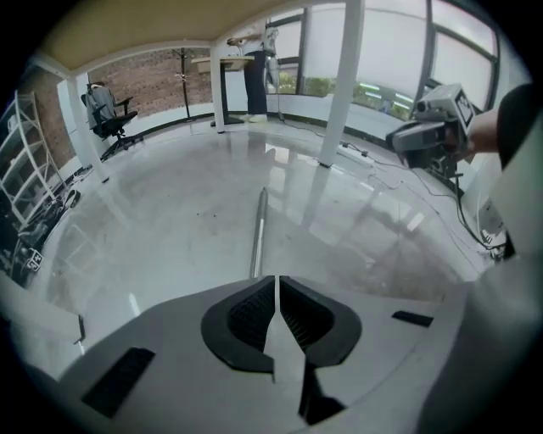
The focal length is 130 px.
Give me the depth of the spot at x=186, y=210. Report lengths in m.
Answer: Around 0.275 m.
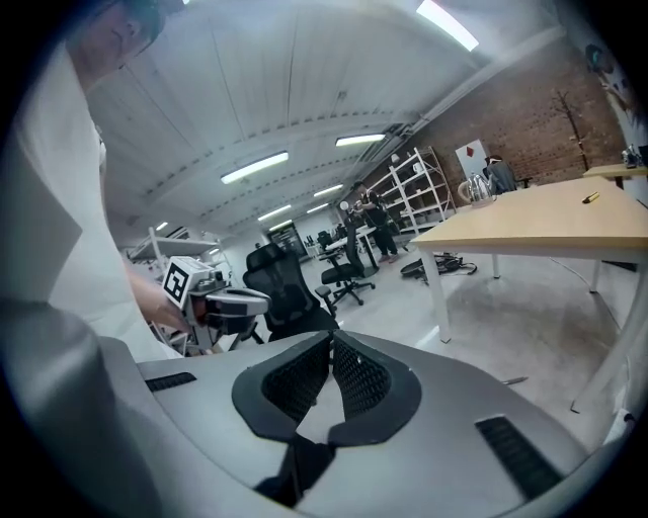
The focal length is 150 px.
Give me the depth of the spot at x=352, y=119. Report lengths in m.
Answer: Around 2.186 m.
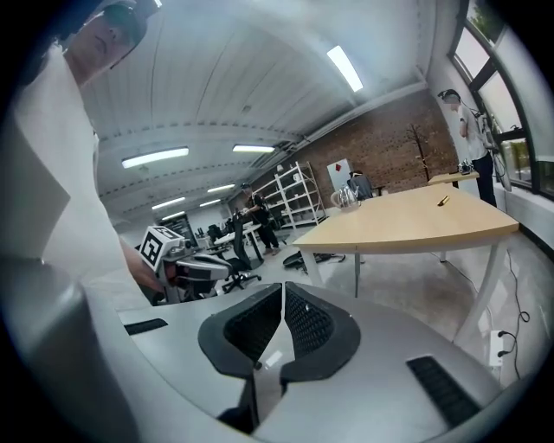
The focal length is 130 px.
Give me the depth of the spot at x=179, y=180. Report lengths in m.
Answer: Around 3.345 m.
